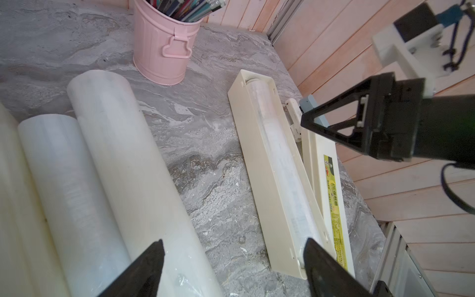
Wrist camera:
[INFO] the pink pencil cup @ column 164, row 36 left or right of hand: Left.
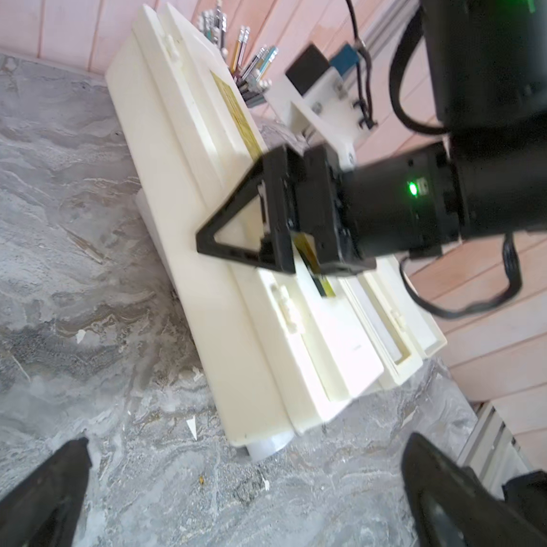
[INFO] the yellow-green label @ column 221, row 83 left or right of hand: Left.
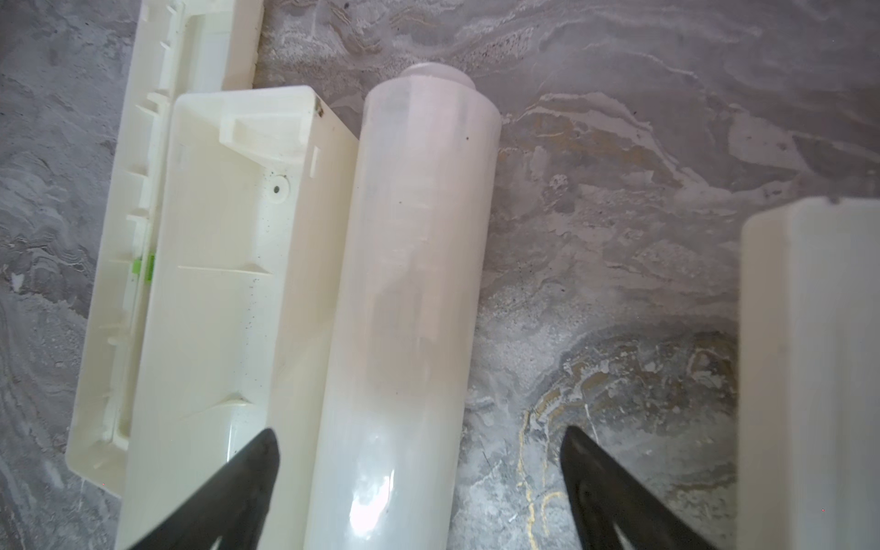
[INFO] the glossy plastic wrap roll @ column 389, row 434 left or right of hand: Left.
